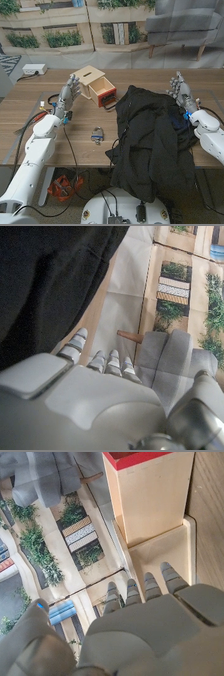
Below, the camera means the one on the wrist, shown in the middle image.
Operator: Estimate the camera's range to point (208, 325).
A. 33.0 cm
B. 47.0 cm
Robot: B. 47.0 cm
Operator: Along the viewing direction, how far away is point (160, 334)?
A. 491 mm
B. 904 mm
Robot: A. 491 mm
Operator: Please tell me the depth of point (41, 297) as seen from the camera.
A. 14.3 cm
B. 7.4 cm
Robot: B. 7.4 cm
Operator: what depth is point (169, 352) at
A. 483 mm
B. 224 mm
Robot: A. 483 mm
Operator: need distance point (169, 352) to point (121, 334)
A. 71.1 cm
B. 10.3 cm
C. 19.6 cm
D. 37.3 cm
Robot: C. 19.6 cm
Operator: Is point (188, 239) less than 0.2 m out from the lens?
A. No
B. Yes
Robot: A. No
